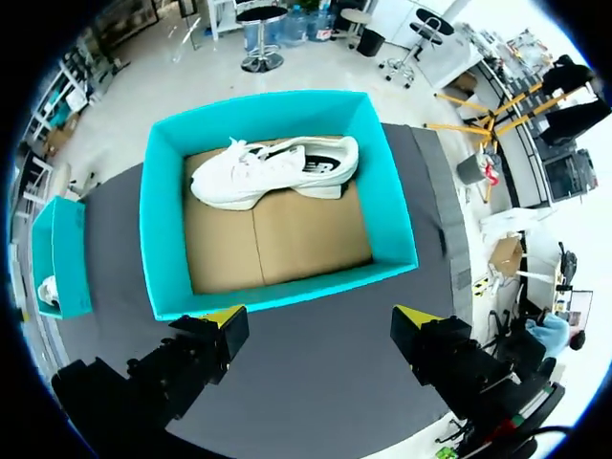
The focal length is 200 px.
real distance the spot at 370,337 to the spot at 236,290: 0.283 meters
range delta the spot at 236,290 minus the spot at 388,163: 0.058 meters
the spot at 295,202 z-depth: 0.370 meters
